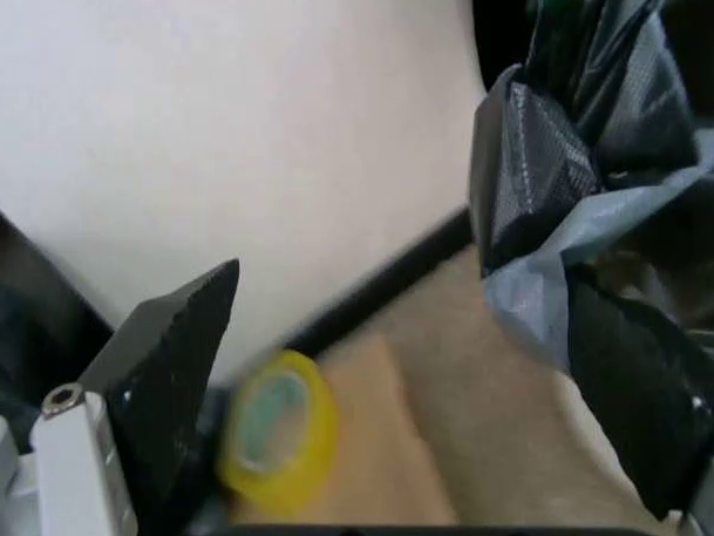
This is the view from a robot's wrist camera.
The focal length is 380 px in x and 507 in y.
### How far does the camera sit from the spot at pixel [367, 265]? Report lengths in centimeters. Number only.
49.9

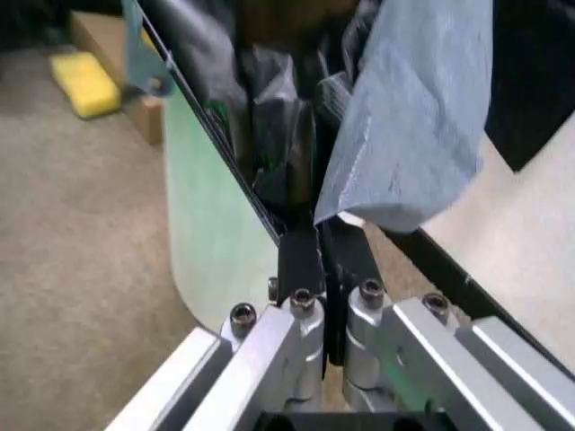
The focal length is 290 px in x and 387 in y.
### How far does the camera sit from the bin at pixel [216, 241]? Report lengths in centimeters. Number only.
26.3

